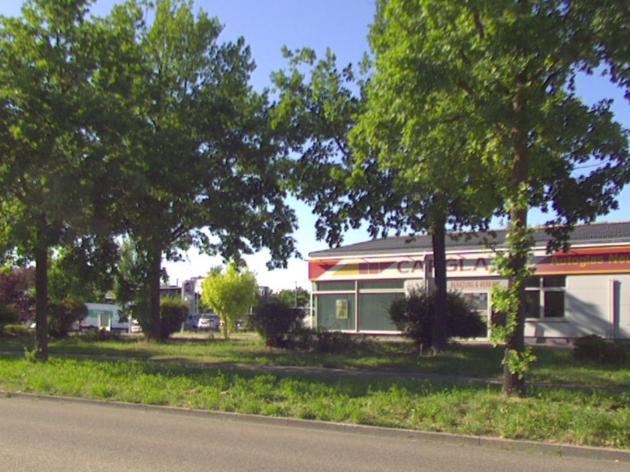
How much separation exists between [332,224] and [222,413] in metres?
10.6

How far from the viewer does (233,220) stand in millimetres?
24910

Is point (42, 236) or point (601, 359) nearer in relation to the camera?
point (42, 236)

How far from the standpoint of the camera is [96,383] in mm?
15598

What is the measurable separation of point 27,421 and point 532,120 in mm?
8820

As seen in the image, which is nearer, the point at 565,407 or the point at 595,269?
the point at 565,407

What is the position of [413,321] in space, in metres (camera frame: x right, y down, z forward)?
(2.89, 2.50, 22.69)

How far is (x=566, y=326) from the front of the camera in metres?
31.0

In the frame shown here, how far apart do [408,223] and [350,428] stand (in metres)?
11.5

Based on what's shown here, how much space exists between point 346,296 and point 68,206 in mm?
22137

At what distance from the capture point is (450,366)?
19.5 metres

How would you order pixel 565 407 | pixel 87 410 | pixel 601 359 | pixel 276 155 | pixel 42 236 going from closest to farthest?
pixel 565 407 → pixel 87 410 → pixel 42 236 → pixel 601 359 → pixel 276 155

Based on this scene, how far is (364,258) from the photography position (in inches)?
1398

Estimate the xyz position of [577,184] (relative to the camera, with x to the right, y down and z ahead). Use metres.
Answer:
(6.59, -1.22, 20.16)

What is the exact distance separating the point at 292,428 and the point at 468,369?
8.80 meters

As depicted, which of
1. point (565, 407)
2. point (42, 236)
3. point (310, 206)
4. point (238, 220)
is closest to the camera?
point (565, 407)

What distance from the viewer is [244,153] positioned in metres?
27.1

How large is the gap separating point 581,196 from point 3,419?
14960 mm

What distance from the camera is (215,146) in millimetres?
25737

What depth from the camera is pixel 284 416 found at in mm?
11813

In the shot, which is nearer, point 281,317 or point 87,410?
point 87,410

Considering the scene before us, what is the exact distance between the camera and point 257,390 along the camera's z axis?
1333 cm

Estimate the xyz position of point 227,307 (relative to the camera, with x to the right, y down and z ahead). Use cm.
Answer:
(-470, 369, 3970)
